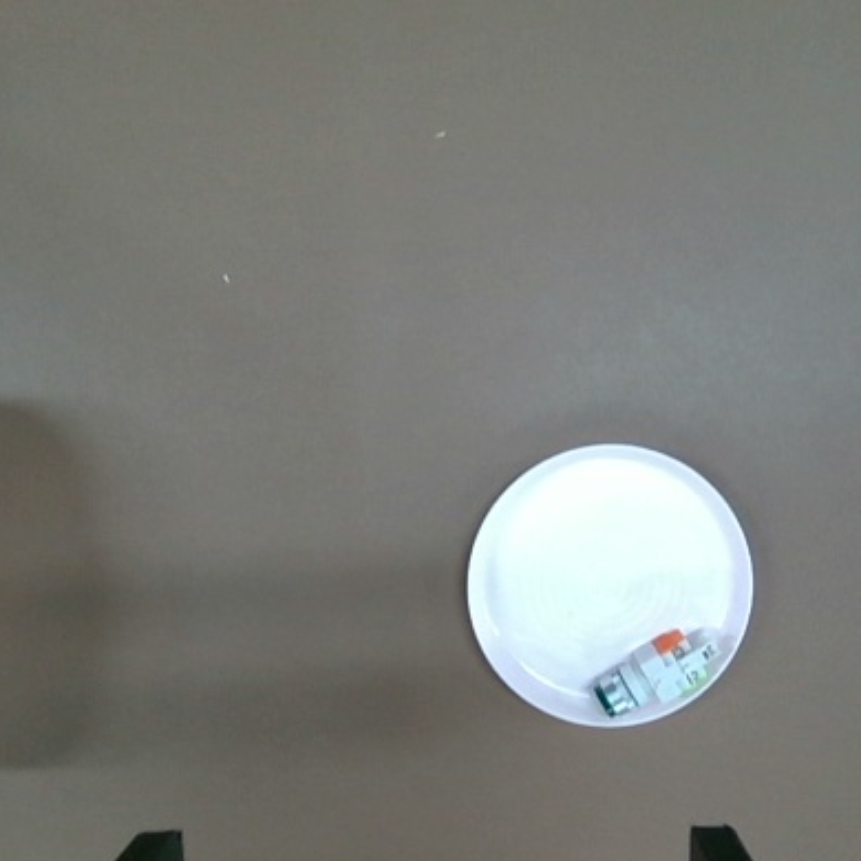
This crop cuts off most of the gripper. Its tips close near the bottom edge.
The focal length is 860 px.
how far to strafe and how far to raise or lower to aim at the small white plate @ <610, 546>
In inches, please.
Answer:
Right 3.6 inches, up 0.2 inches.
how far in front of the tool tip is the small white plate @ <610, 546>, along the approach
In inches, please.
Answer:
15.9 inches.
